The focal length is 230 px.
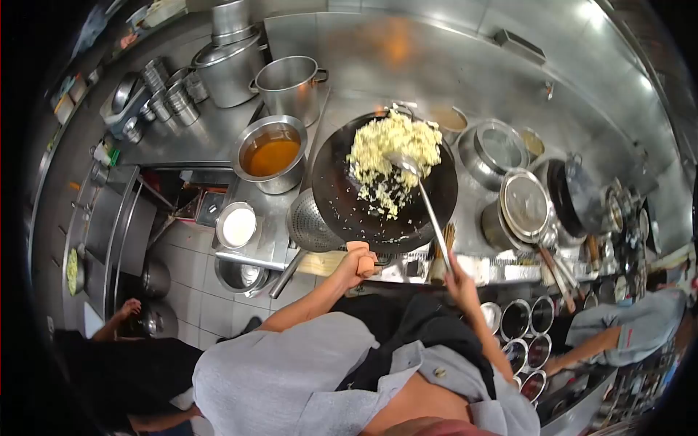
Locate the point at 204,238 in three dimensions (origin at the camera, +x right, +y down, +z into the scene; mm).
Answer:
(-1308, 193, 1421)

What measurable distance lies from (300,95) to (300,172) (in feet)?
1.068

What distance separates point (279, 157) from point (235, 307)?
4.026 feet

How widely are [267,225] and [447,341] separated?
2.318 feet

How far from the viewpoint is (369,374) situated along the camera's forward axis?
16.6cm

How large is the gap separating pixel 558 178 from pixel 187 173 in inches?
95.85

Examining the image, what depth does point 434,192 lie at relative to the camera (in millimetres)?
708

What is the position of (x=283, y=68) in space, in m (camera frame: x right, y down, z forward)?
(-0.375, -0.639, 0.775)

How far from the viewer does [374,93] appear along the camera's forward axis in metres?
1.186

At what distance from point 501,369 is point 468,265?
39.7cm

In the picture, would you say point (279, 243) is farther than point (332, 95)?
No

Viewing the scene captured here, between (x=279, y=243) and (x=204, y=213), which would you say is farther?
(x=204, y=213)

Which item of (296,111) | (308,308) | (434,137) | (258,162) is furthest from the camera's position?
(296,111)

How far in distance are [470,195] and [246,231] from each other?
0.908 metres

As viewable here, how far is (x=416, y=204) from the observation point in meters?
0.724

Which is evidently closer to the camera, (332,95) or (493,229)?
(493,229)

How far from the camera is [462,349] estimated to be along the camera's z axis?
0.238 metres

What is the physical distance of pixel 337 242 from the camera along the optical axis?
818 millimetres

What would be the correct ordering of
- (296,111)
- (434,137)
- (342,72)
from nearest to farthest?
(434,137), (296,111), (342,72)

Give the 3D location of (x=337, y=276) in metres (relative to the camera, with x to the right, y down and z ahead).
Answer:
(-0.076, 0.149, 0.517)

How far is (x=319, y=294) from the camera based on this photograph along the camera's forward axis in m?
0.474

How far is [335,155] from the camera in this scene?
0.691 m

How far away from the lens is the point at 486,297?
0.931 m
